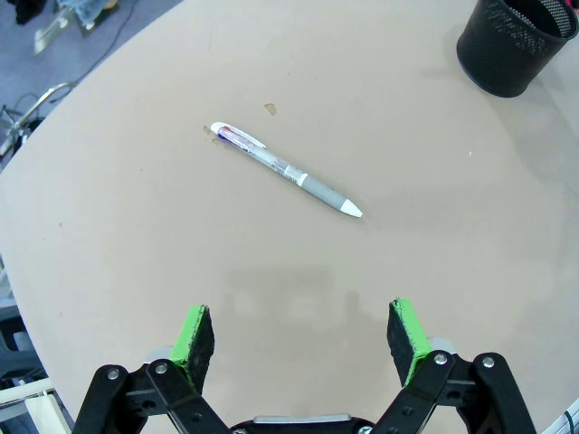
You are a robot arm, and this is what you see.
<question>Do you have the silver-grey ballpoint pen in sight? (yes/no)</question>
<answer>Yes</answer>
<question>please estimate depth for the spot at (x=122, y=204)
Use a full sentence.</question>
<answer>From where the picture was taken, the spot at (x=122, y=204) is about 27.3 cm away.</answer>
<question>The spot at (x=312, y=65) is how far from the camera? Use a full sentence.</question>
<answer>The depth at the spot at (x=312, y=65) is 26.2 cm.</answer>
